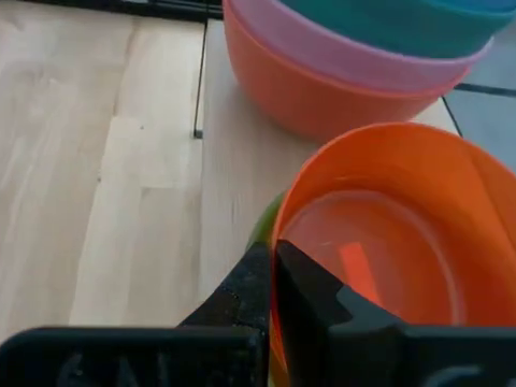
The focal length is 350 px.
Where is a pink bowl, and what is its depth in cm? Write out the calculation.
Pixel: (375, 69)
Edges: (250, 31), (465, 70)
Apparent span = √((465 − 250)² + (70 − 31)²) = 219 px
Physical span ≈ 10.3 cm
Depth = focal length × physical span / apparent span = 350 × 10.3 / 219 = 16.5 cm
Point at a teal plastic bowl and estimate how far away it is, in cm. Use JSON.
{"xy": [423, 28], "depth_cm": 14.1}
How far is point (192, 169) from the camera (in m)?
0.393
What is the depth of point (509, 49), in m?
2.286
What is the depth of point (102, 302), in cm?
30.2
